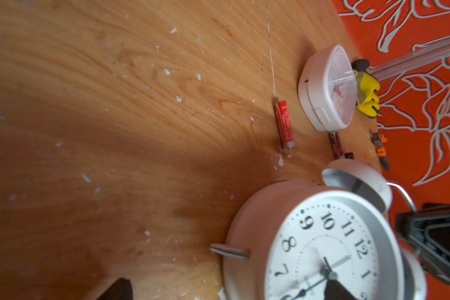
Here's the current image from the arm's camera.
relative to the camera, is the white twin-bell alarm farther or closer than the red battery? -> Closer.
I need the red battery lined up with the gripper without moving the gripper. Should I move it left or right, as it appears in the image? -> Left.
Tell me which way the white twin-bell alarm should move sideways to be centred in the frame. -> Left.
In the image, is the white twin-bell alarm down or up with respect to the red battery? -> Down.
